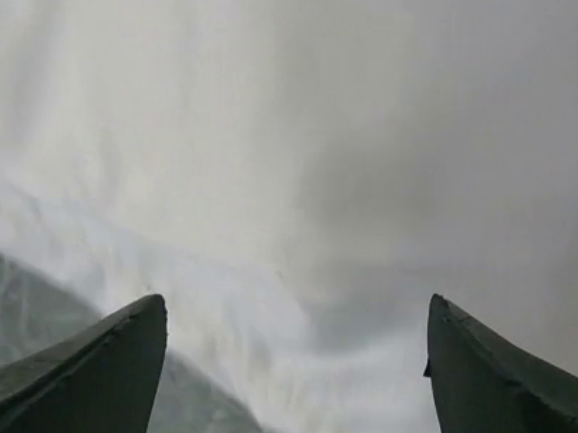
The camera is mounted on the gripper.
(1) In this picture, how far from the camera is the spot at pixel x=508, y=377?
Solution: Around 8.8 centimeters
(2) Can you tell how far the spot at pixel x=379, y=155 is from the camera?
Solution: Around 27.4 centimeters
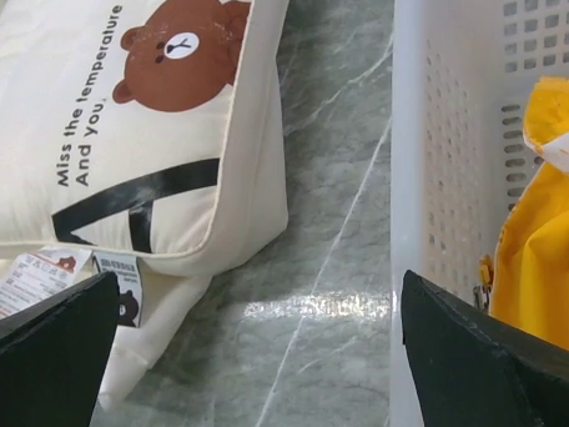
(3) In this picture, how far from the camera is the spot at pixel x=243, y=56?
Solution: Around 32.4 centimeters
(4) Can you tell how far the spot at pixel x=0, y=372 is from the camera?
Solution: Around 8.5 centimeters
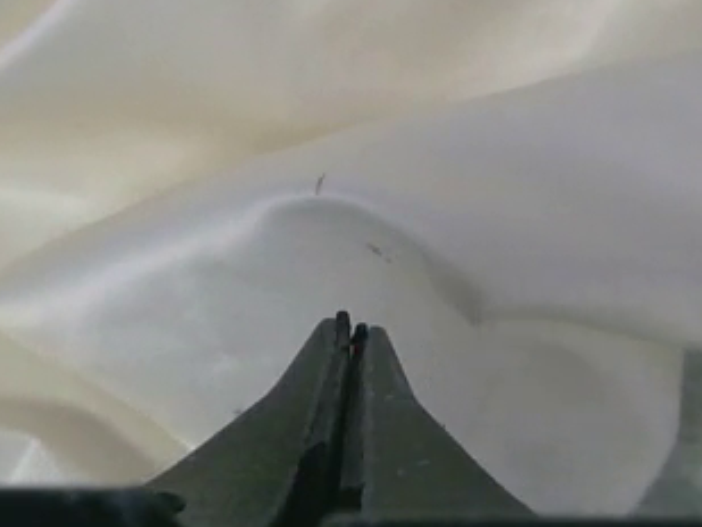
(5) In this picture, how far from the camera is the spot at pixel x=519, y=398?
Solution: Around 20.5 centimeters
(6) Can you tell how far the spot at pixel x=421, y=412 is from the camera?
Solution: Around 10.4 centimeters
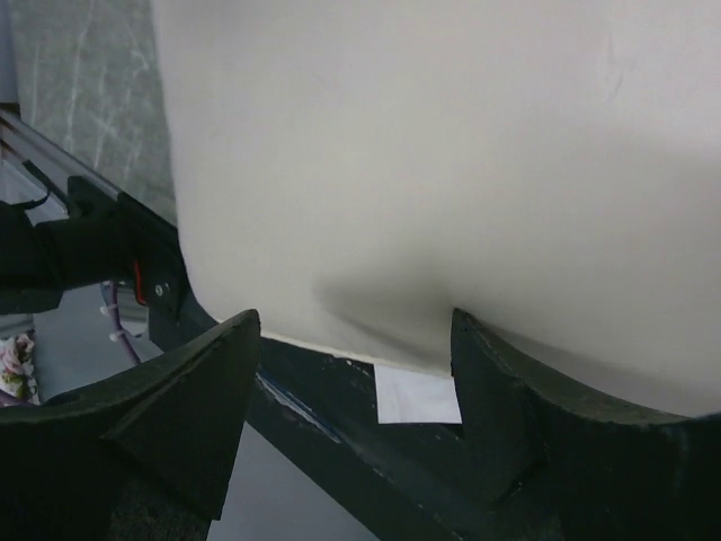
(7) In this picture, how far from the camera is the spot at pixel x=291, y=407?
Solution: Around 32.9 centimeters
(8) Can you tell how far the spot at pixel x=81, y=35 is from the camera?
Solution: Around 39.1 centimeters
